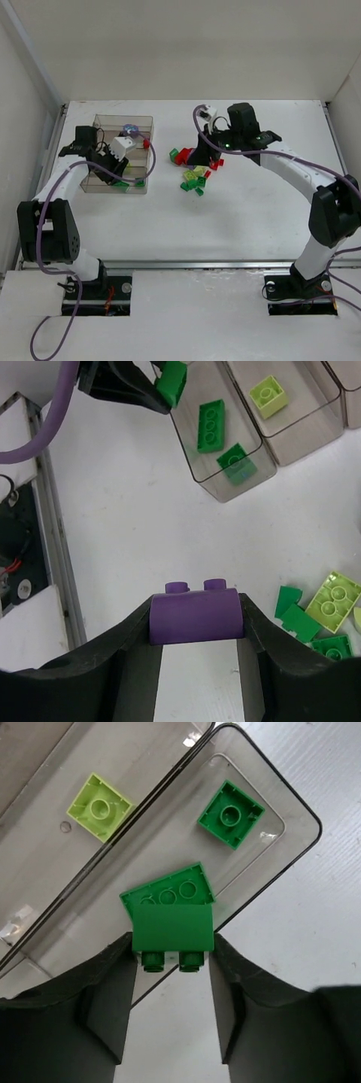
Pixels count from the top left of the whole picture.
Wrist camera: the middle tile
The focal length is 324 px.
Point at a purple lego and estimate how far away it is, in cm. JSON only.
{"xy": [193, 616], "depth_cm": 11.5}
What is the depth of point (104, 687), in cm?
6.6
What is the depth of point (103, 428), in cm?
49.5
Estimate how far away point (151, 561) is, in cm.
40.2
